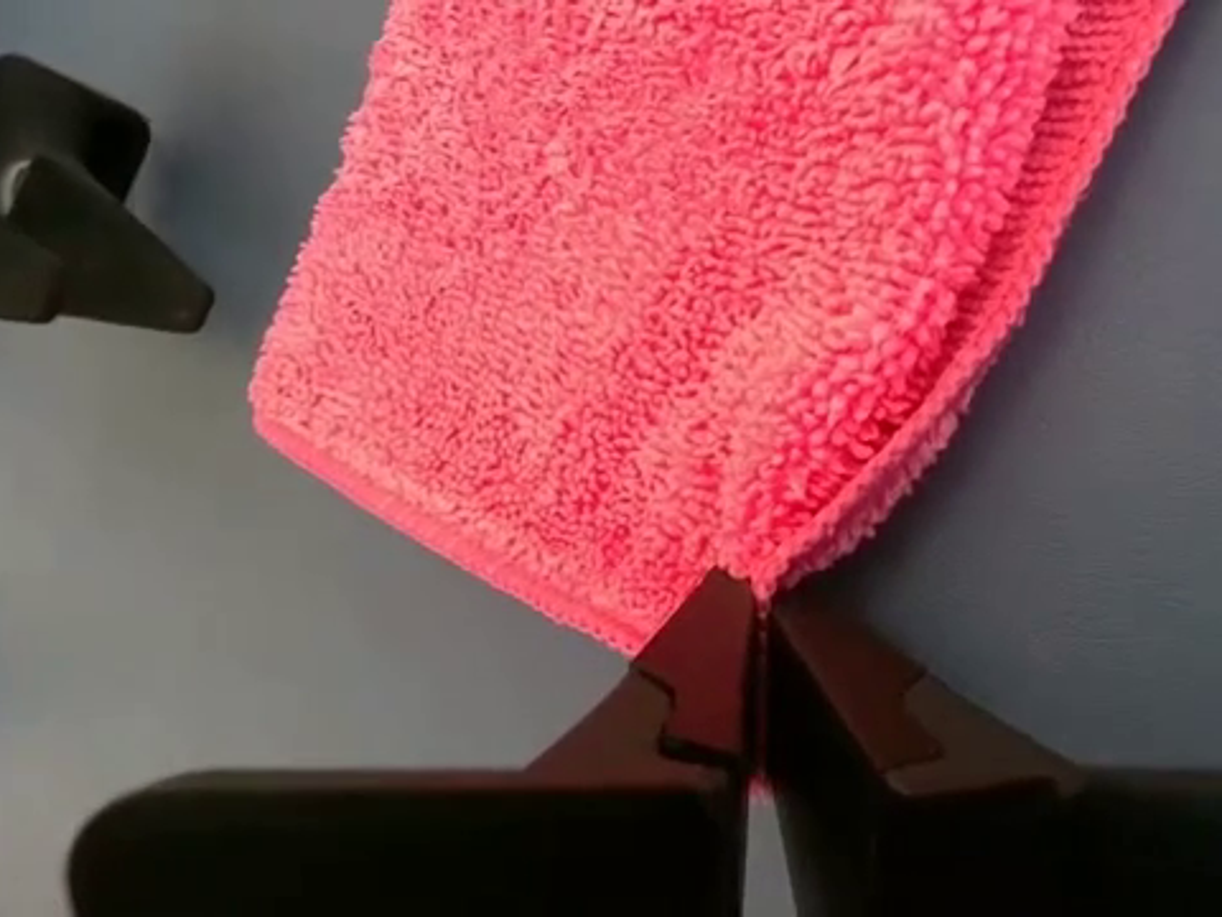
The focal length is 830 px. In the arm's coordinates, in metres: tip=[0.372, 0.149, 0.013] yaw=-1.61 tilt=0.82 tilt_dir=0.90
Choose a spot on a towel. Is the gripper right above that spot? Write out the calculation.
Towel: at (691, 217)
Where the gripper would land: (764, 602)
Gap right in the image ≈ -0.013 m
Gap up in the image ≈ 0.057 m
Image right, in the arm's axes = (cos(yaw), sin(yaw)) = (cos(-1.61), sin(-1.61)) = (-0.039, -0.999)
Image up, in the arm's axes = (-sin(yaw), cos(yaw)) = (0.999, -0.039)
Move = gap right * image right + gap up * image up = -0.013 * (-0.039, -0.999) + 0.057 * (0.999, -0.039) = (0.057, 0.011) m
Target = tip + move = (0.372, 0.149) + (0.057, 0.011) = (0.429, 0.160) m
Length of the move = sqrt(0.057^2 + 0.011^2) = 0.058 m
Lined up (within 0.02 m)? 0.058 >= 0.02, so no
